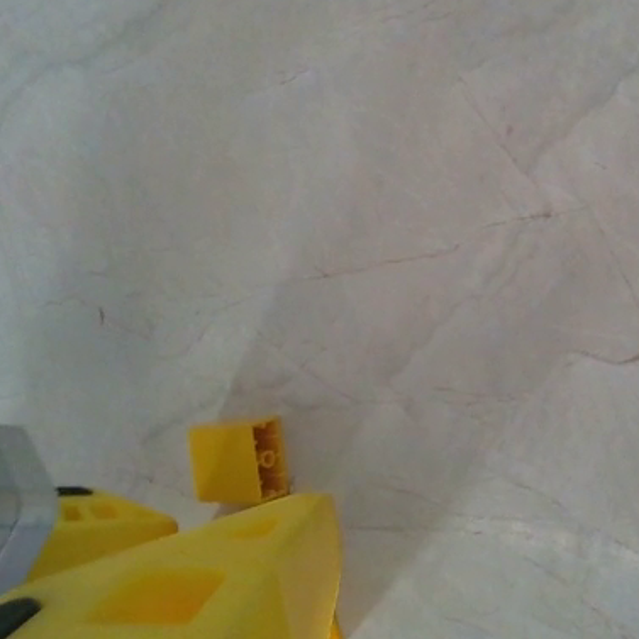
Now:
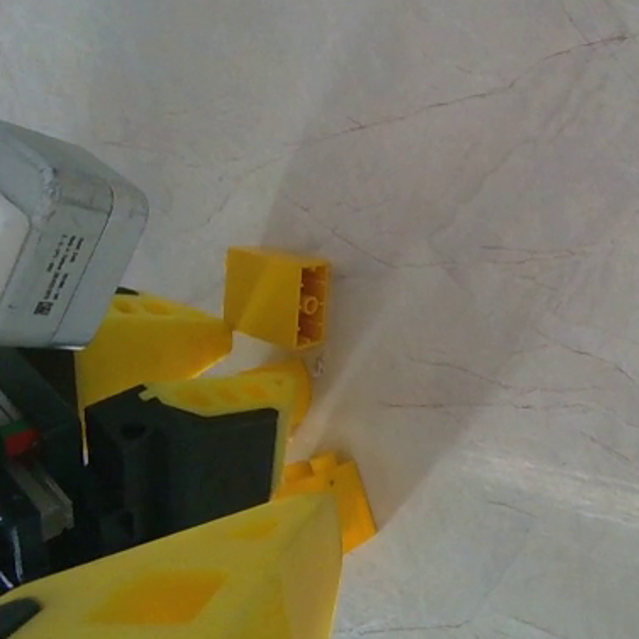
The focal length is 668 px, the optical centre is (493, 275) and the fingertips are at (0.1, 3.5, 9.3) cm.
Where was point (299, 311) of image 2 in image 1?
[257, 466]
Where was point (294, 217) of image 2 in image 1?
[265, 352]
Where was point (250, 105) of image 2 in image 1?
[225, 248]
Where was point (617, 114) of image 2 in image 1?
[546, 279]
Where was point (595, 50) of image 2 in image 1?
[526, 223]
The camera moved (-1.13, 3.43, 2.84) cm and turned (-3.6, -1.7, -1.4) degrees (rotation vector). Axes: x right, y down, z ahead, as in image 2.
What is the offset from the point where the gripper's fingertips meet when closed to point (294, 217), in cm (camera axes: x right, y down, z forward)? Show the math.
In image 1: (265, 352)
Lens distortion: small
With the camera's turn undone = (265, 352) rotated by (3.6, 1.7, 1.4) degrees = (287, 304)
Parallax in y = 304 − 217 = 87 px
Pixels from centre = 304 − 275 = 29 px
Depth = (focal length × move down − pixels from centre × move ahead) / parallax = (668 × 3.43 − 29 × 2.84) / 87 = (2291.24 − 82.36) / 87 = 2208.88 / 87 = 25.4 cm
Right of the camera = (x − centre x) × depth / focal length = (294 − 493) × 25.4 / 668 = -7.6 cm
Down from the camera = (y − centre y) × depth / focal length = (217 − 275) × 25.4 / 668 = -2.2 cm
From the fingertips = (right, down, depth) − fingertips = (-7.6, -2.2, 25.4) − (0.1, 3.5, 9.3) = (-7.7, -5.7, 16.1) cm
Between the fingers? no
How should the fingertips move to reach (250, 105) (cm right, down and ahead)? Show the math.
In image 1: (225, 248)
Lens distortion: small
With the camera's turn undone = (225, 248) rotated by (3.6, 1.7, 1.4) degrees = (248, 200)
Parallax in y = 200 − 105 = 95 px
Pixels from centre = 200 − 275 = -75 px
Depth = (focal length × move down − pixels from centre × move ahead) / parallax = (668 × 3.43 − (-75) × 2.84) / 95 = (2291.24 − (-213)) / 95 = 2504.24 / 95 = 26.4 cm
Right of the camera = (x − centre x) × depth / focal length = (250 − 493) × 26.4 / 668 = -9.6 cm
Down from the camera = (y − centre y) × depth / focal length = (105 − 275) × 26.4 / 668 = -6.7 cm
From the fingertips = (right, down, depth) − fingertips = (-9.6, -6.7, 26.4) − (0.1, 3.5, 9.3) = (-9.7, -10.2, 17.1) cm
Between the fingers? no
